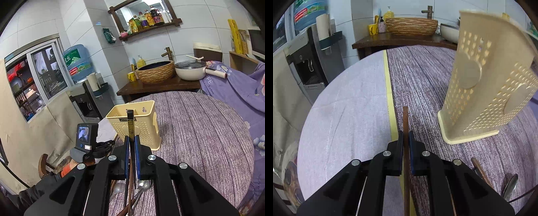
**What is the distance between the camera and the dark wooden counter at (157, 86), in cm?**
About 80.6cm from the camera.

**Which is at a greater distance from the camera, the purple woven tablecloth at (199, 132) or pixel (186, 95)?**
Pixel (186, 95) sits farther back.

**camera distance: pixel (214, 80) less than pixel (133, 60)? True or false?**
True

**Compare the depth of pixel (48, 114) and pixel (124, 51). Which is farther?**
Pixel (124, 51), I'd say.

